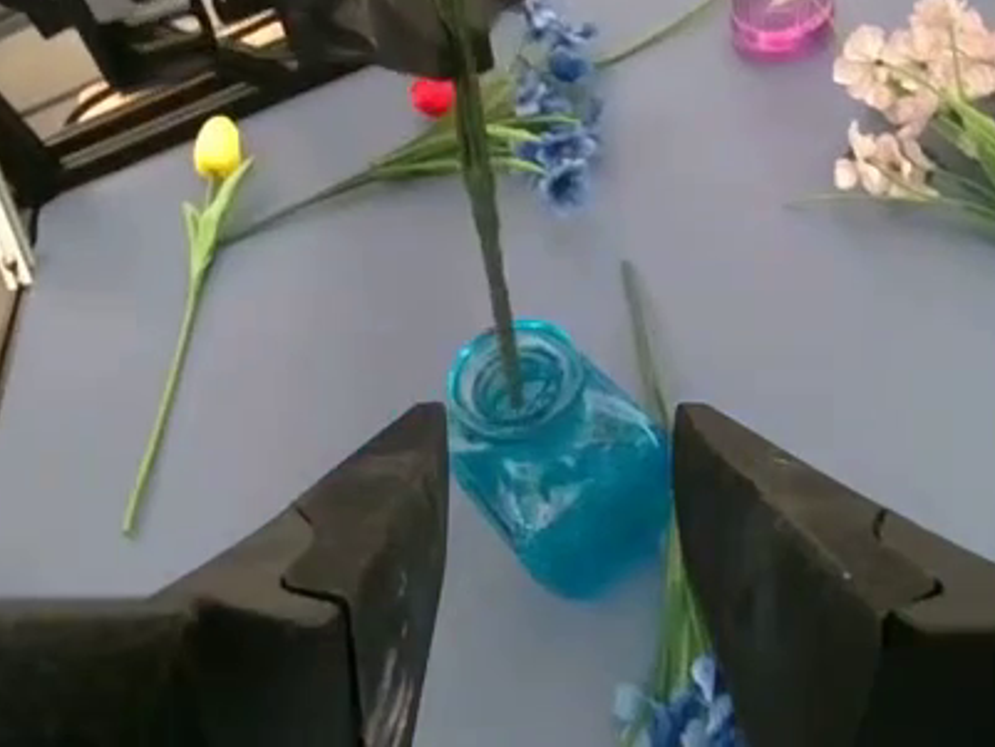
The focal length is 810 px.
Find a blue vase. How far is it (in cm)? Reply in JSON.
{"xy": [562, 457], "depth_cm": 27.0}
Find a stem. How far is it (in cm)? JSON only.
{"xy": [197, 279], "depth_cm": 54.5}
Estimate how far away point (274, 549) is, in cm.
6.6
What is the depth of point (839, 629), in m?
0.063
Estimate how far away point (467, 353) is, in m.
0.283
